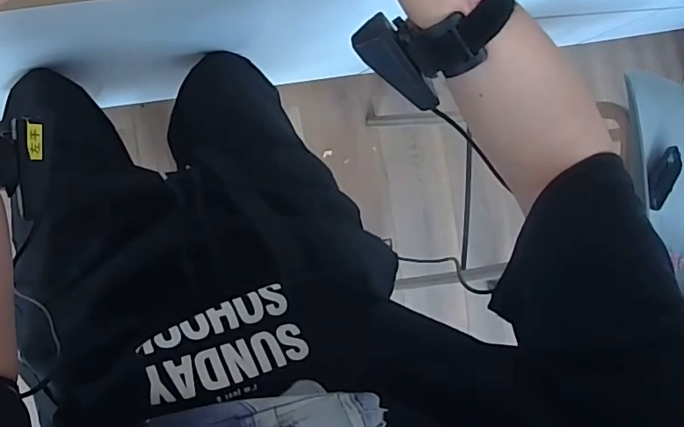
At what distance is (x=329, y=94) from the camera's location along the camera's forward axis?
1.337 metres

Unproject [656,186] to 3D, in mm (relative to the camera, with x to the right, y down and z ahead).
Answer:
(500, -8, 753)

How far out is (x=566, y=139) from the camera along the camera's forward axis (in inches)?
12.48

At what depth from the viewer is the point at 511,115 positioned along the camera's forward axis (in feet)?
1.049

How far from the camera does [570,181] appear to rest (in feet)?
1.071

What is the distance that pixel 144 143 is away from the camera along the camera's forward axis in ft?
3.732

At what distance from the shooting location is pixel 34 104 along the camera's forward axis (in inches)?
22.07

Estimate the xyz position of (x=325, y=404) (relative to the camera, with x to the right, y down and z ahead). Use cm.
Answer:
(-0.5, 11.7, 31.8)

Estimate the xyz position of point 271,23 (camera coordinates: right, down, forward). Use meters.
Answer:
(-0.103, -0.286, 0.778)

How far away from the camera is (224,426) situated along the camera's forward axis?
31.2cm

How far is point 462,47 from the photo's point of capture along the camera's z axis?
303 mm

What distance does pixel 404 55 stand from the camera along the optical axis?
0.338m
